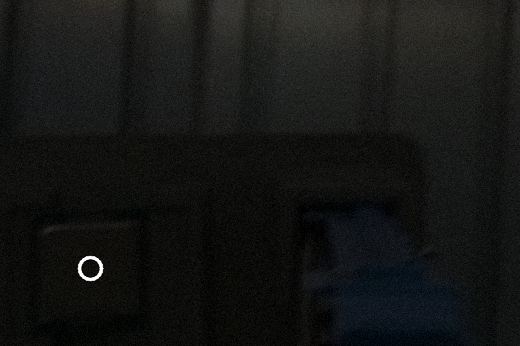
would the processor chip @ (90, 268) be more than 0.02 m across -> Yes
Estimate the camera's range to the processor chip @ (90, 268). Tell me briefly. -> It's roughly 0.275 m from the lens.
